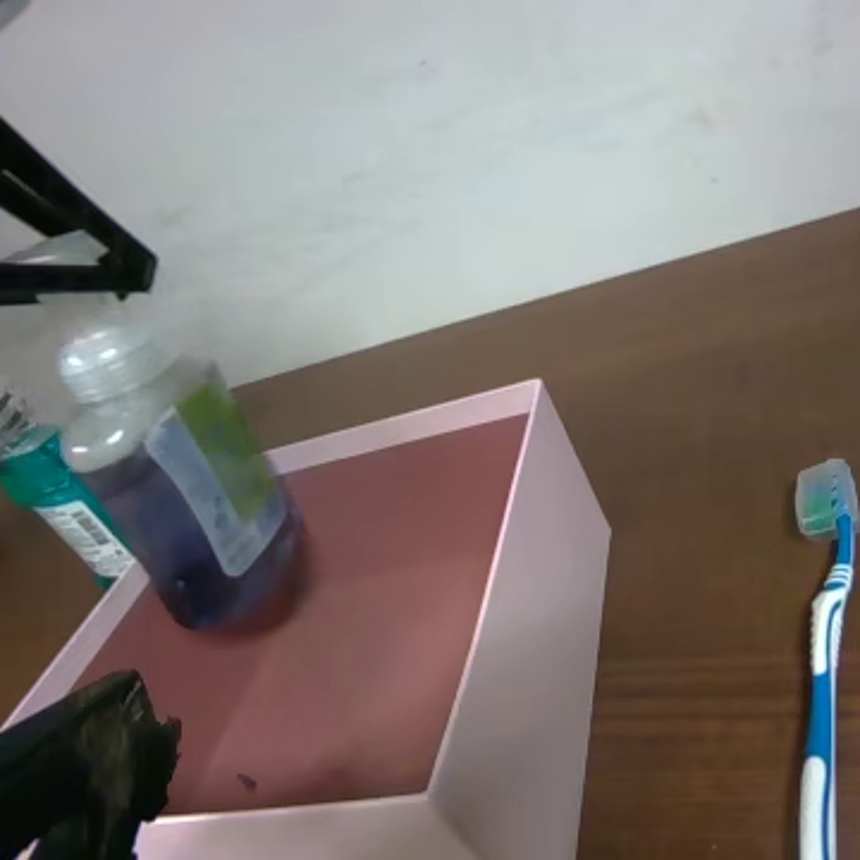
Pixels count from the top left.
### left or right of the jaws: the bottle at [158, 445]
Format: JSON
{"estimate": "left"}

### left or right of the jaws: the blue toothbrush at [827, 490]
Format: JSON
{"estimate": "right"}

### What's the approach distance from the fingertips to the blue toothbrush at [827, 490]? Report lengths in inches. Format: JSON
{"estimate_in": 8.5}

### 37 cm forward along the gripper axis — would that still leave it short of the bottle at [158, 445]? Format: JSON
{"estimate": false}

